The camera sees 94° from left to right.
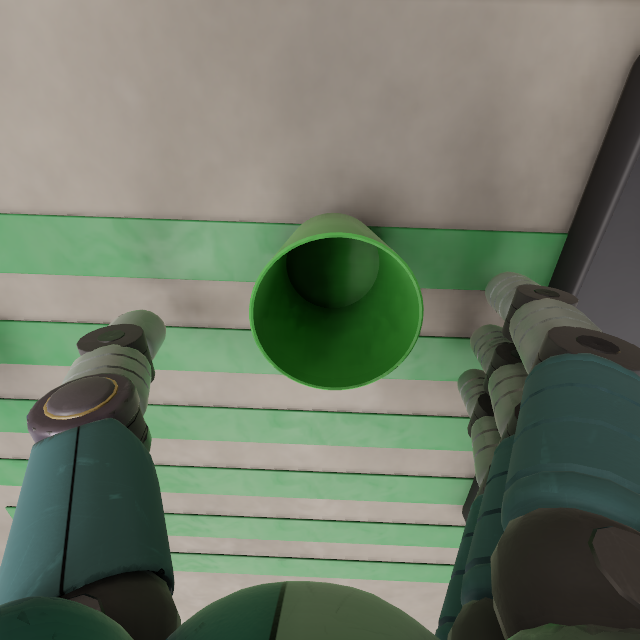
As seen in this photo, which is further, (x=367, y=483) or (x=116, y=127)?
(x=367, y=483)

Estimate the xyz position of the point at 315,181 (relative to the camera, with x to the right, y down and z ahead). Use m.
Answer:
(-0.003, -0.092, 0.196)

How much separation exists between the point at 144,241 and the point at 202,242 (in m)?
0.042

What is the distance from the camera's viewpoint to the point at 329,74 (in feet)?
0.564

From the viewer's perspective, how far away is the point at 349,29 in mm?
163

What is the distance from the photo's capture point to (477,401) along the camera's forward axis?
0.185m

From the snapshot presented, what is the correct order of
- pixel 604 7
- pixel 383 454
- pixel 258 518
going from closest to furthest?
pixel 604 7, pixel 383 454, pixel 258 518

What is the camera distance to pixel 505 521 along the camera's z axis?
64mm

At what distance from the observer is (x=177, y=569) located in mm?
409

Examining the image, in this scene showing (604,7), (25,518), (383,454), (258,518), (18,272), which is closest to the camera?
(25,518)

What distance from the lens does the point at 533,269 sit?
216mm

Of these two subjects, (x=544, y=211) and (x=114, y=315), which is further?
(x=114, y=315)

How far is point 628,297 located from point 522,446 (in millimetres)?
239

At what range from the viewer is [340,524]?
355mm

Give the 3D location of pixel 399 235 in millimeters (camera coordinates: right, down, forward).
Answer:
(56, -59, 207)

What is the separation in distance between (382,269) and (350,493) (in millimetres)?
262

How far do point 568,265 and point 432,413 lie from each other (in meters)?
0.161

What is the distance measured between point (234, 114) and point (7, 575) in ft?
0.714

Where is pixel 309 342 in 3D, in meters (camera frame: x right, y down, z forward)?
(-0.006, 0.013, 0.177)

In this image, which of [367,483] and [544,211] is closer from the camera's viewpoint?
[544,211]

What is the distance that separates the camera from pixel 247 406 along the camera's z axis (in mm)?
282

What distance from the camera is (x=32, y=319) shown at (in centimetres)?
24.7

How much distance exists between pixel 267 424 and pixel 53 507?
216 mm
